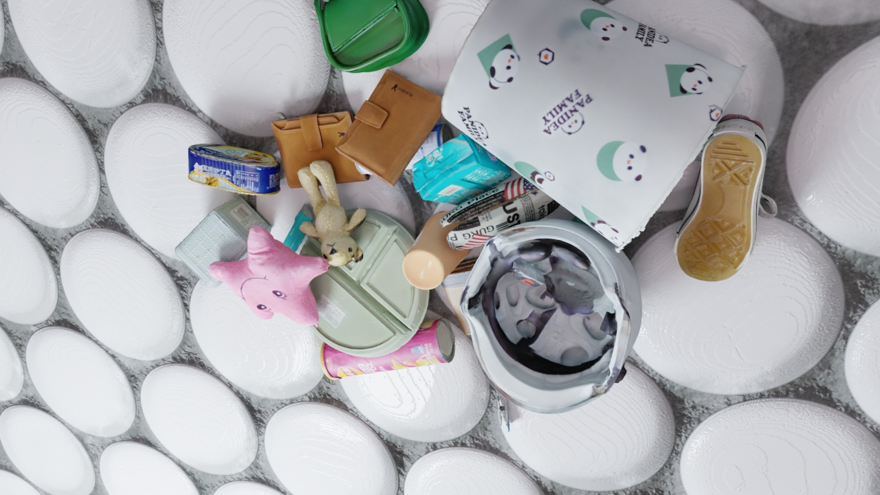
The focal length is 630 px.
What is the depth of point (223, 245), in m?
0.956
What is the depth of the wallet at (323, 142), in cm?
91.7
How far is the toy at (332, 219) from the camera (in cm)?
90.7
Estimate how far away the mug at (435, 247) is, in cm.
87.3
